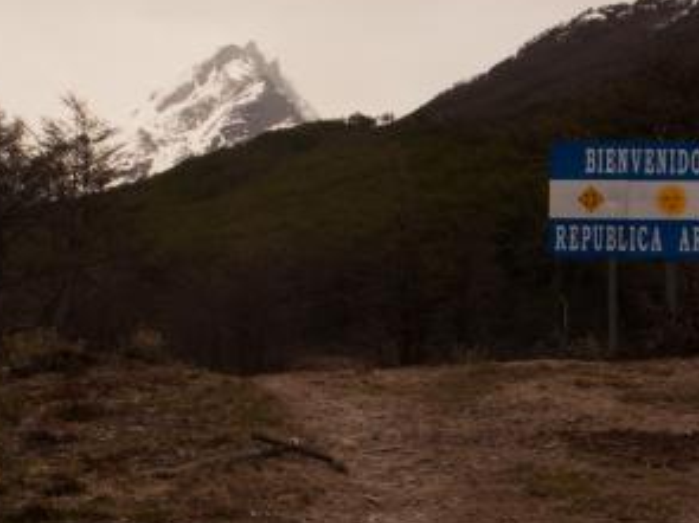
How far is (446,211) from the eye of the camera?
48813 millimetres

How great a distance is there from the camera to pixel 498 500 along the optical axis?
735 centimetres

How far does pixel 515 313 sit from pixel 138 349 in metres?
21.6

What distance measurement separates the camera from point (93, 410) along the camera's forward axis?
9.82 m

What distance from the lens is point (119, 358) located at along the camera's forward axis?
1367cm

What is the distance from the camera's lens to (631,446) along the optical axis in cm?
867

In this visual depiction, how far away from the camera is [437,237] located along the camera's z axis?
40043mm

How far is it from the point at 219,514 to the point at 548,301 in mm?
31711

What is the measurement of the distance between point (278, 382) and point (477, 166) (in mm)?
46325

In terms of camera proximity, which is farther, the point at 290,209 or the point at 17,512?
the point at 290,209

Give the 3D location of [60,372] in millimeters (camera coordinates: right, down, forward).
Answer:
(-3265, 1263, 12478)

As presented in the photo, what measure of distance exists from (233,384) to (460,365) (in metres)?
3.17

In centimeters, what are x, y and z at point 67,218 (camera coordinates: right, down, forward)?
(-728, -110, 2850)

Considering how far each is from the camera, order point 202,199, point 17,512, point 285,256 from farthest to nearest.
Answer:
point 202,199 → point 285,256 → point 17,512

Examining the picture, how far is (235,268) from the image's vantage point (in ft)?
147

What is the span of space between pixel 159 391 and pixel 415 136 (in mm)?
63276

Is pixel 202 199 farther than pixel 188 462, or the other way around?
pixel 202 199

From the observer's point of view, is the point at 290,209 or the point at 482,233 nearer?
the point at 482,233

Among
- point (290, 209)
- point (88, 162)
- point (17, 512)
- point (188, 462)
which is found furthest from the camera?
point (290, 209)

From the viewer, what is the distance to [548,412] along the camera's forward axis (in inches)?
397

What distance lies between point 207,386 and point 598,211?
6088mm

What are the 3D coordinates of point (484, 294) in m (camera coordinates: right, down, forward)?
(3.82, 0.94, 32.80)

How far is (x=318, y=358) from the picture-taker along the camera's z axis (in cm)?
3245
